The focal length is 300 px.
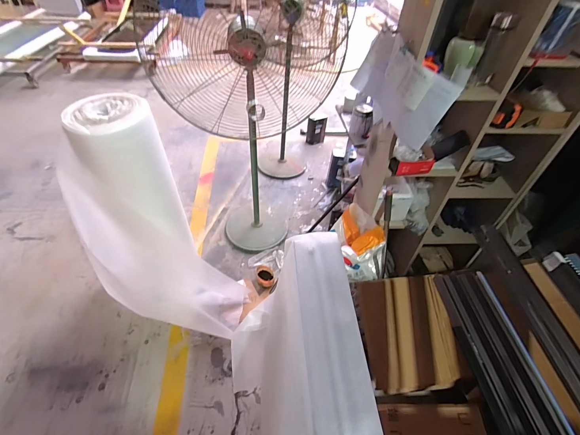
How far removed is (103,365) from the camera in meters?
1.480

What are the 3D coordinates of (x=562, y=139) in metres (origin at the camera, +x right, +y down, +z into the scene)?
(1.024, -0.293, 1.135)

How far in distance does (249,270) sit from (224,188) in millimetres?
866

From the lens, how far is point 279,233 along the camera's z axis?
206.4cm

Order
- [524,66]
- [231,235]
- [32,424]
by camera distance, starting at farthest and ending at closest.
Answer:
[231,235] → [32,424] → [524,66]

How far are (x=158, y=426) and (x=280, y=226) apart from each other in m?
1.266

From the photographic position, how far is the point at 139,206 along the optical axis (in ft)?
4.029

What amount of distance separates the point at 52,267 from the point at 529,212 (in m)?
2.706

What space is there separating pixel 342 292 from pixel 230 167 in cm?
216.8

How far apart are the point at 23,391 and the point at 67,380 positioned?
0.173 meters

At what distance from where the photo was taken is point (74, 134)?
92.5 cm

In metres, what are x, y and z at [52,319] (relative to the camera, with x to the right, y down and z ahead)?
(-1.273, 0.545, 1.619)

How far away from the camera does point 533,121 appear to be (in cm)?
105.2

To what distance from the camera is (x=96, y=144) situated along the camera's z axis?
3.131 feet

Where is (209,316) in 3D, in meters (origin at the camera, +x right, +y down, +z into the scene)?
(-0.414, 0.510, 1.564)

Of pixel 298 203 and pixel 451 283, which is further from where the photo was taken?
pixel 298 203

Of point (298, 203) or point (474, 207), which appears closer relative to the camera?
point (474, 207)

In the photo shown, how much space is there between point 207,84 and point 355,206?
861 mm

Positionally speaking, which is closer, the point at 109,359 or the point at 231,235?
the point at 109,359

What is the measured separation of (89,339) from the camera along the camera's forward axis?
61.30 inches

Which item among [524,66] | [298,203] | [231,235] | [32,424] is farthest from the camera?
[298,203]

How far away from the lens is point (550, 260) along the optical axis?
86.6cm

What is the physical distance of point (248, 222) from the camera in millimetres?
2115
